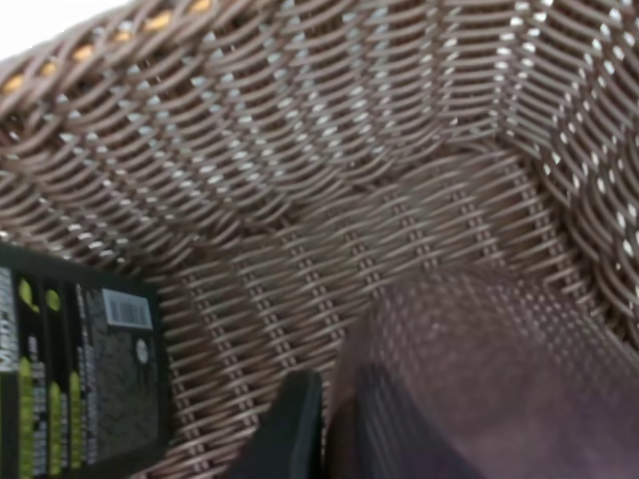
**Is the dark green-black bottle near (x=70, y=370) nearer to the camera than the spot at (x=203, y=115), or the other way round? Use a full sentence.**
From the camera's viewpoint, the closer of the spot at (x=203, y=115) and the dark green-black bottle near (x=70, y=370) is the dark green-black bottle near (x=70, y=370).

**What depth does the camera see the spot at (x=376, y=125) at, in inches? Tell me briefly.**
The spot at (x=376, y=125) sits 8.1 inches from the camera.

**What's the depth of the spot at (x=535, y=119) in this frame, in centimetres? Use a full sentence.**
The spot at (x=535, y=119) appears at a camera distance of 20.5 centimetres.

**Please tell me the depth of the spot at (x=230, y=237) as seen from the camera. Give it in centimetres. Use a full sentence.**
Along the camera's viewing axis, the spot at (x=230, y=237) is 22.3 centimetres out.

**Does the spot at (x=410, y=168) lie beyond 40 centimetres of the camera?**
no

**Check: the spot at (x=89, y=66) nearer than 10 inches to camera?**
yes

